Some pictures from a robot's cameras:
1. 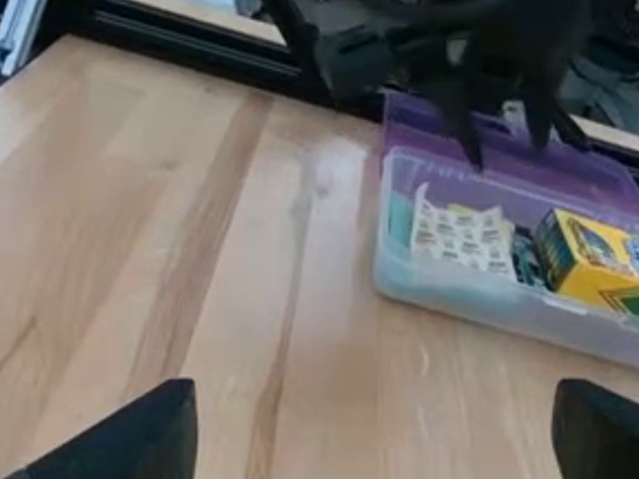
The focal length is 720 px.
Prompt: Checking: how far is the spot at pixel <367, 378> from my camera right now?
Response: Approximately 13.8 inches.

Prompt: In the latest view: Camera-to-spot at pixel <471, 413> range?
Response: I'd estimate 13.8 inches.

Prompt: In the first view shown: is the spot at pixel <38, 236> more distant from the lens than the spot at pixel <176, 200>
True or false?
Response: false

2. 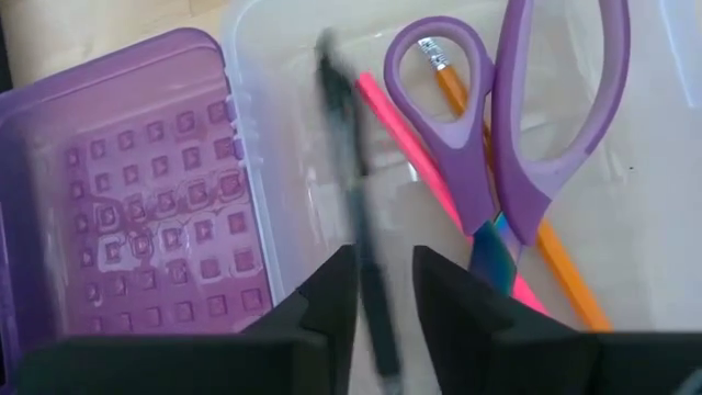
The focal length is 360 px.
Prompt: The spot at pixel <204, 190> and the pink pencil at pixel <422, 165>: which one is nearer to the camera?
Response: the pink pencil at pixel <422, 165>

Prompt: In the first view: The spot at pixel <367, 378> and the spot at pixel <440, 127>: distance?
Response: Just about 10.4 inches.

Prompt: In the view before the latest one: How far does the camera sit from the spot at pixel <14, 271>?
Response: 13.6 inches from the camera.

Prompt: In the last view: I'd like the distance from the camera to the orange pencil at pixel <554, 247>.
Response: Looks like 5.0 inches.

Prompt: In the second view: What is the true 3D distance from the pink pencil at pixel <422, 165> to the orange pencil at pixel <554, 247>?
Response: Looks like 2.2 inches.

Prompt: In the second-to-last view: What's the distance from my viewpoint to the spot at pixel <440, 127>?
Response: Roughly 21.9 inches from the viewpoint.

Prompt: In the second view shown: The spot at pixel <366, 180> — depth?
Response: Estimated at 5.7 inches.

